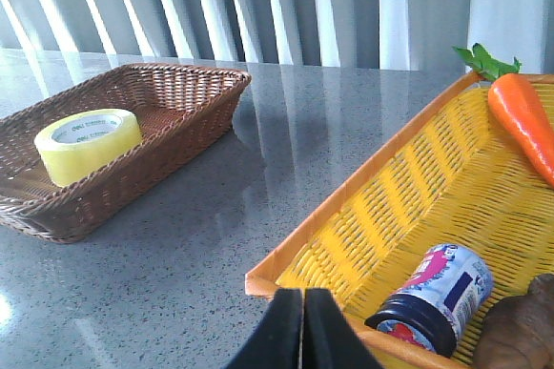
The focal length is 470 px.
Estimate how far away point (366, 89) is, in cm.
70.9
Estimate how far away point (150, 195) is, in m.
0.52
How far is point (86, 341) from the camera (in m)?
0.36
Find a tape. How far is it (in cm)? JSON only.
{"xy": [87, 145], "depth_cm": 51.4}
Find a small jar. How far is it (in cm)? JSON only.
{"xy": [434, 297], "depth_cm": 27.3}
